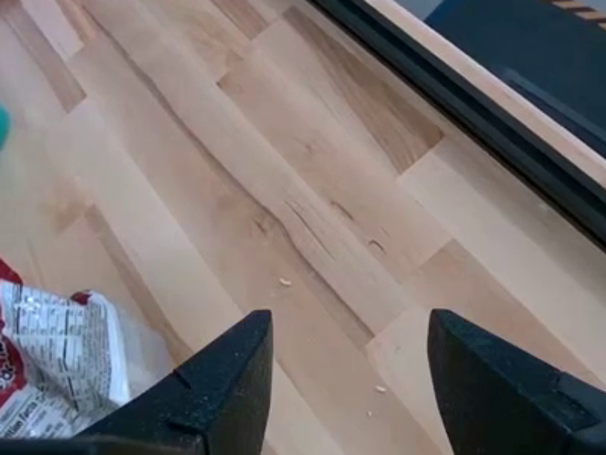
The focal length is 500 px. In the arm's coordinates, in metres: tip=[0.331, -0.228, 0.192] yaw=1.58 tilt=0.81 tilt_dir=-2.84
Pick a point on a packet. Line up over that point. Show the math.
Packet: pixel (48, 367)
Where the gripper would land: (434, 416)
Offset right in the picture ≈ -0.178 m
Offset up in the picture ≈ 0.019 m
Picture right, in the arm's axes = (cos(yaw), sin(yaw)) = (cos(1.58), sin(1.58)) = (-0.009, 1.000)
Picture up, in the arm's axes = (-sin(yaw), cos(yaw)) = (-1.000, -0.009)
Move = offset right × picture right + offset up × picture up = -0.178 × (-0.009, 1.000) + 0.019 × (-1.000, -0.009) = (-0.017, -0.178) m
Target = tip + move = (0.331, -0.228) + (-0.017, -0.178) = (0.314, -0.406) m
Length of the move = √((-0.017)² + (-0.178)²) = 0.179 m
Lined up before moving (within 0.02 m)? 0.179 ≥ 0.02, so no
